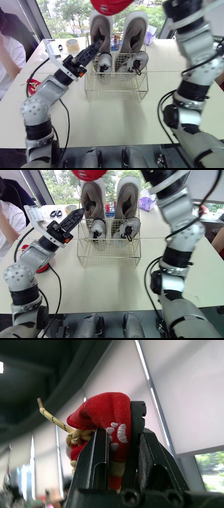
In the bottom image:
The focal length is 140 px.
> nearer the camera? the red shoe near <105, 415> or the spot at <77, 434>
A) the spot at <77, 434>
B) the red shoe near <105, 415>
B)
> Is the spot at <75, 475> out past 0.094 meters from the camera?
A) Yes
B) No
B)
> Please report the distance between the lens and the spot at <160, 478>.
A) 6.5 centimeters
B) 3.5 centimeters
A)
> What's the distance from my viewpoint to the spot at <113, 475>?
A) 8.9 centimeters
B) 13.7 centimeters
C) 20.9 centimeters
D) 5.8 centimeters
A)
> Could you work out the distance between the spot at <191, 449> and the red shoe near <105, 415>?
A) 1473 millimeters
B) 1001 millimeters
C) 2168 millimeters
B)
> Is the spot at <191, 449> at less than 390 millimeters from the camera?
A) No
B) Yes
A)
